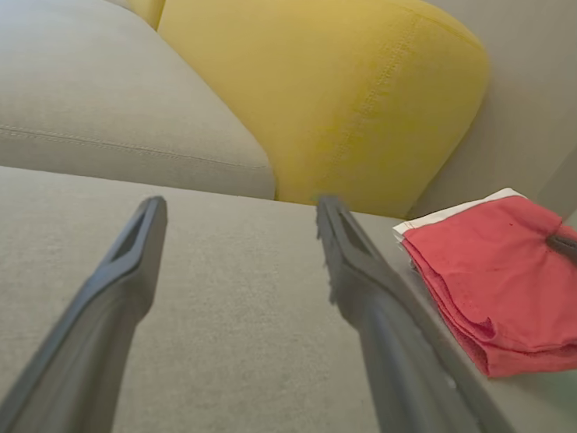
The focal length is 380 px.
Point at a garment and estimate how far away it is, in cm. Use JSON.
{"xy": [537, 318], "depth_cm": 31.0}
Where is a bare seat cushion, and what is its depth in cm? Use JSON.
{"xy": [42, 84], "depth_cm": 51.0}
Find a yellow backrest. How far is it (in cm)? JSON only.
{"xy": [343, 66], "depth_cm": 63.7}
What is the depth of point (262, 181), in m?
0.672
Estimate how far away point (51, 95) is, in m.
0.500
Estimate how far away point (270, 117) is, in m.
0.777
